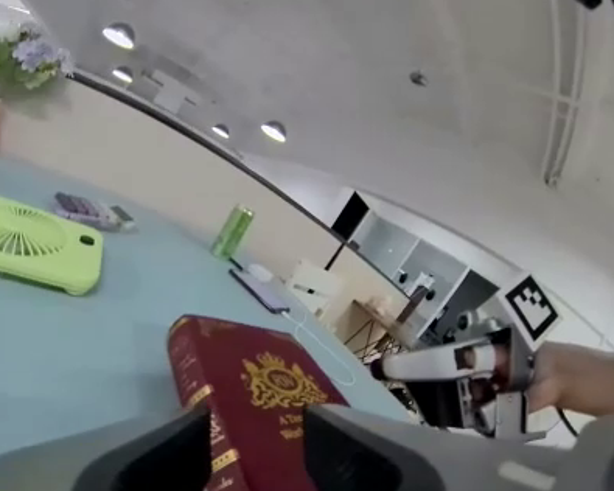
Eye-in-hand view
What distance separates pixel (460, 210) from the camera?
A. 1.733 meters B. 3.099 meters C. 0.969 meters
B

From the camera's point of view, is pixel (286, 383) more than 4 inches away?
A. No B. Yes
B

